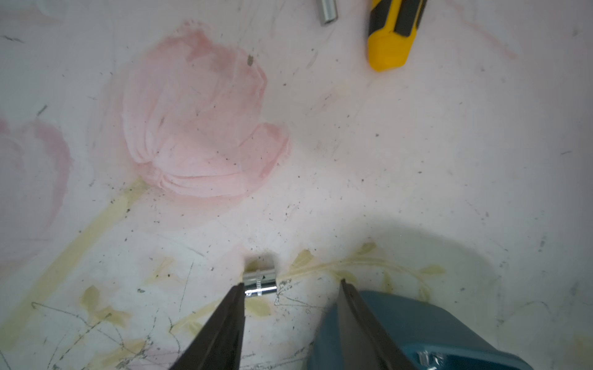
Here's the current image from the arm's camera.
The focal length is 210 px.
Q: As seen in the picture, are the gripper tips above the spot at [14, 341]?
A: yes
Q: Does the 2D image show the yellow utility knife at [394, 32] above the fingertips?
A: yes
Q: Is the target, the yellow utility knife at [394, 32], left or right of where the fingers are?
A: right
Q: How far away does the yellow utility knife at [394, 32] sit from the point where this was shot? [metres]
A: 0.138 meters
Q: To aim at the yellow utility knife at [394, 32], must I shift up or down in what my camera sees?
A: up
